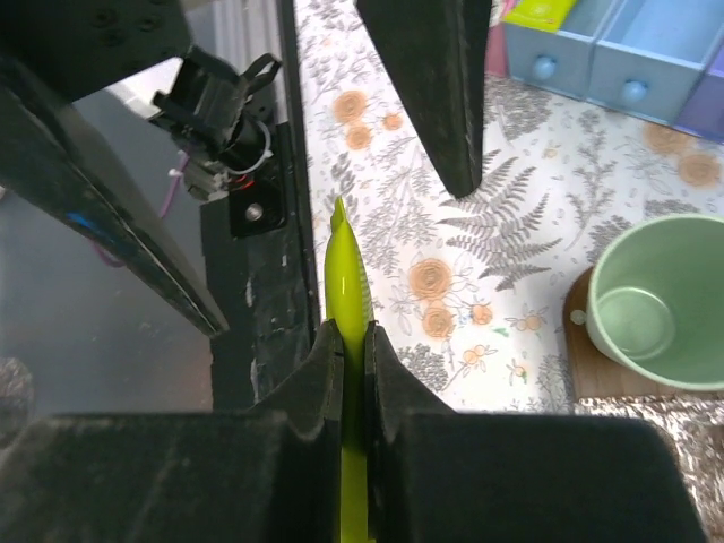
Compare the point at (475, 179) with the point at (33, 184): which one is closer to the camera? The point at (33, 184)
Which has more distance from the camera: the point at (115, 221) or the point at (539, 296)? The point at (539, 296)
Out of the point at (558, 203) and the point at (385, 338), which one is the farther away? The point at (558, 203)
